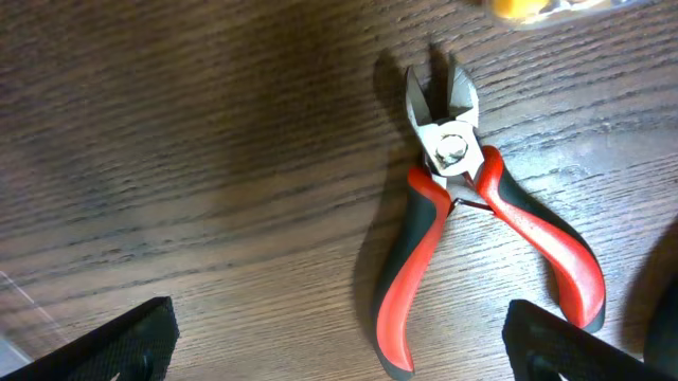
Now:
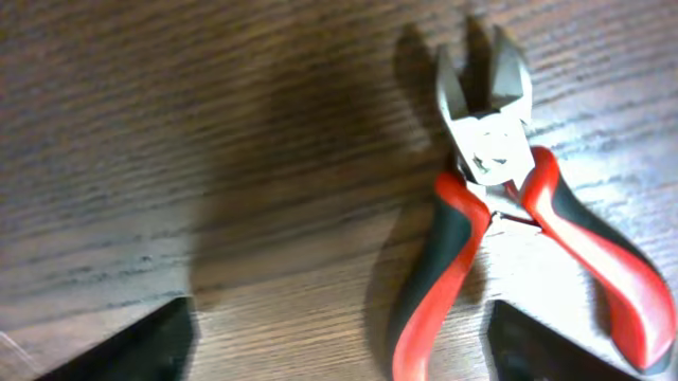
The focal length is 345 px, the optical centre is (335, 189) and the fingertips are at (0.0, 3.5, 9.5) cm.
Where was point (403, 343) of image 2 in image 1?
[384, 310]
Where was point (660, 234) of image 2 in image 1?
[593, 217]
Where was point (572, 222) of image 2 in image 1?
[516, 207]
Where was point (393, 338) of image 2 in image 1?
[376, 306]
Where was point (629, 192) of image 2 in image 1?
[566, 182]
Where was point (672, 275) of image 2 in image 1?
[604, 251]
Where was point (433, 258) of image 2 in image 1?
[407, 239]
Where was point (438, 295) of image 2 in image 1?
[411, 268]
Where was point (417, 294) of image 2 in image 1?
[395, 268]
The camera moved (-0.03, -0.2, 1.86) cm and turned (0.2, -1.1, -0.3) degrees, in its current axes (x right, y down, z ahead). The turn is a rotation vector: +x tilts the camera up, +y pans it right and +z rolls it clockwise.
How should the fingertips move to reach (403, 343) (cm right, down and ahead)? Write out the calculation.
Same point in image 1: (384, 310)
Lens distortion: small
With the camera's turn undone = (384, 310) rotated by (-0.2, 1.1, 0.3) degrees = (390, 312)
Parallax in y = 312 - 343 = -31 px
Pixels from centre = 312 - 189 = 123 px
Depth = (focal length * move down - pixels from centre * move ahead) / parallax = (345 * (-0.2) - 123 * 1.86) / (-31) = (-69 - 228.78) / (-31) = -297.78 / (-31) = 9.6 cm
Right of the camera = (x - centre x) * depth / focal length = (403 - 335) * 9.6 / 345 = 1.9 cm
Down from the camera = (y - centre y) * depth / focal length = (343 - 189) * 9.6 / 345 = 4.3 cm
From the fingertips = (right, down, depth) - fingertips = (1.9, 4.3, 9.6) - (0.0, 3.5, 9.5) = (1.9, 0.8, 0.1) cm
Is that point where the fingertips would close? yes
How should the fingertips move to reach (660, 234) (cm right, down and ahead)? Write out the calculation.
Same point in image 1: (593, 217)
Lens distortion: small
With the camera's turn undone = (593, 217) rotated by (-0.2, 1.1, 0.3) degrees = (603, 220)
Parallax in x = 603 - 660 = -57 px
Pixels from centre = 603 - 335 = 268 px
Depth = (focal length * move right - pixels from centre * move ahead) / parallax = (345 * (-0.03) - 268 * 1.86) / (-57) = (-10.35 - 498.48) / (-57) = -508.83 / (-57) = 8.9 cm
Right of the camera = (x - centre x) * depth / focal length = (660 - 335) * 8.9 / 345 = 8.4 cm
Down from the camera = (y - centre y) * depth / focal length = (234 - 189) * 8.9 / 345 = 1.2 cm
From the fingertips = (right, down, depth) - fingertips = (8.4, 1.2, 8.9) - (0.0, 3.5, 9.5) = (8.4, -2.3, -0.6) cm
Is that point where the fingertips would close? no
